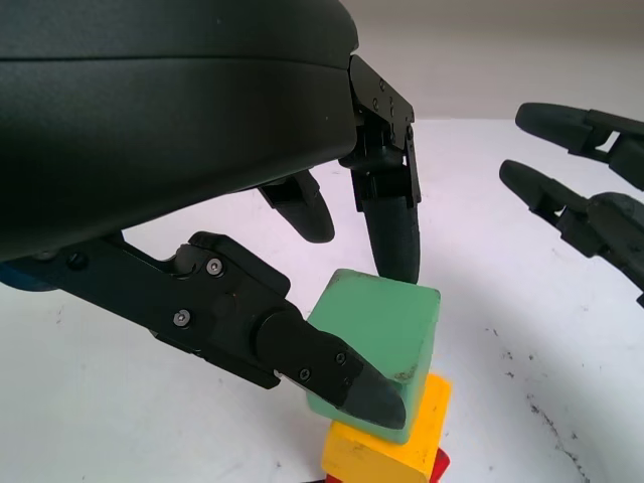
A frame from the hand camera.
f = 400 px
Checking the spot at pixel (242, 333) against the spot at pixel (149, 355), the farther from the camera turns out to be the spot at pixel (149, 355).
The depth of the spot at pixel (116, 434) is 24.1 cm.
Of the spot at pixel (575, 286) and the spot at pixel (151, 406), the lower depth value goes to the spot at pixel (151, 406).
